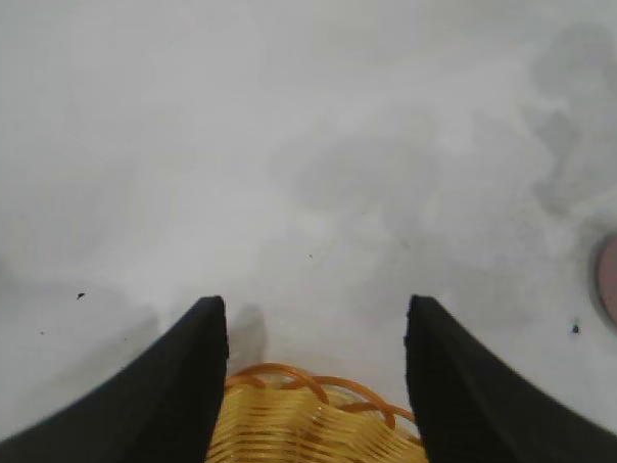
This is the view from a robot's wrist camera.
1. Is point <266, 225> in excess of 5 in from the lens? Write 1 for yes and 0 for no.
1
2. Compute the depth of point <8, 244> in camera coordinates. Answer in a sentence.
Point <8, 244> is at a depth of 9.0 in.
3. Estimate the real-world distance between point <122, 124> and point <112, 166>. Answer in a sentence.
Going straight from point <122, 124> to point <112, 166> covers 0.8 in.
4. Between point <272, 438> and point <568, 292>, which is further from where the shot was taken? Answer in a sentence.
Of point <568, 292> and point <272, 438>, the more remote from the camera is point <568, 292>.
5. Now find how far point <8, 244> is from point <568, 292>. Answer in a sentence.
Between point <568, 292> and point <8, 244>, the distance is 11.2 in.
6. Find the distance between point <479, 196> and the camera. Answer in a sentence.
Relative to the camera, point <479, 196> sits at a depth of 11.8 in.
